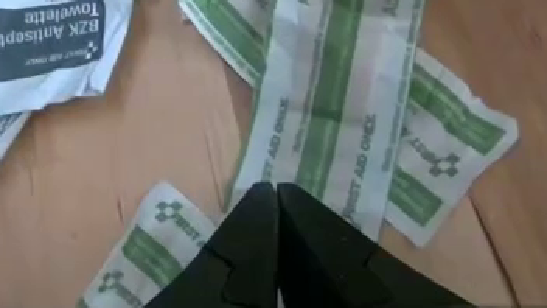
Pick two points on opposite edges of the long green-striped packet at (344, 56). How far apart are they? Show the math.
Real size ≈ 3.4 cm
Endpoints: (267, 40), (410, 70)
Apparent size = √((410 - 267)² + (70 - 40)²) = 146 px
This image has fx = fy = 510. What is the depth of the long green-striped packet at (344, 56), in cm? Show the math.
Distance from the camera = focal length × real size / apparent size = 510 × 3.4 / 146 = 11.9 cm
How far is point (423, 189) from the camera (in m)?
0.11
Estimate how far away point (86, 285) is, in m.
0.12
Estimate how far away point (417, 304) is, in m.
0.06
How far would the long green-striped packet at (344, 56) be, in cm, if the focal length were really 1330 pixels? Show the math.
Distance from the camera = focal length × real size / apparent size = 1330 × 3.4 / 146 = 31.0 cm
